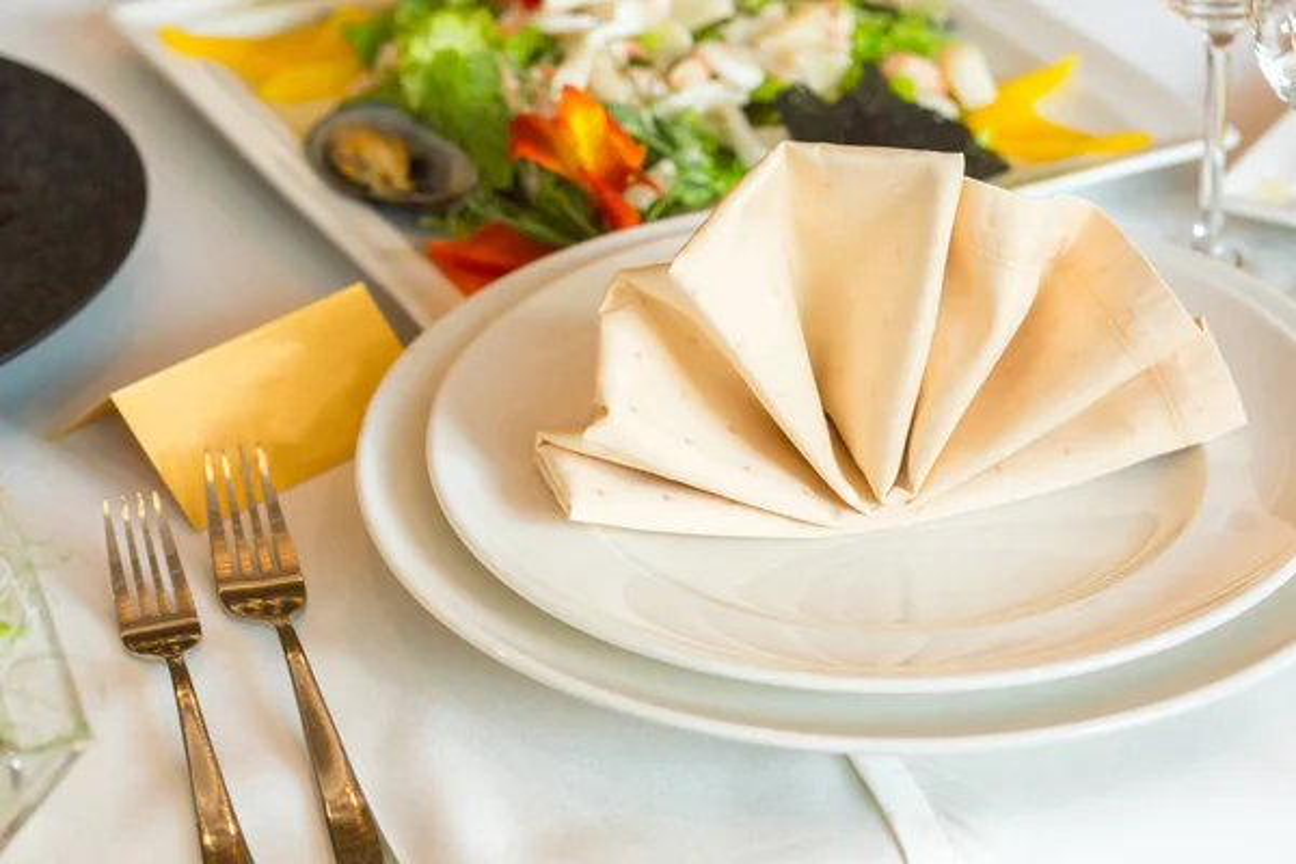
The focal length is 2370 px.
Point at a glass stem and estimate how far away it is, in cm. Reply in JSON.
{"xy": [1215, 145], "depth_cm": 84.2}
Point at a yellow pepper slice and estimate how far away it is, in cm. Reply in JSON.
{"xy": [1037, 128], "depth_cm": 94.9}
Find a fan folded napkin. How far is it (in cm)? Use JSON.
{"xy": [880, 359], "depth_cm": 69.4}
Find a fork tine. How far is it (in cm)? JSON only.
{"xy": [217, 525], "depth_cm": 74.3}
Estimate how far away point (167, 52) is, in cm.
104.8
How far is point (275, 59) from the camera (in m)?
1.06
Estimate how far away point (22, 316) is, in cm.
82.0
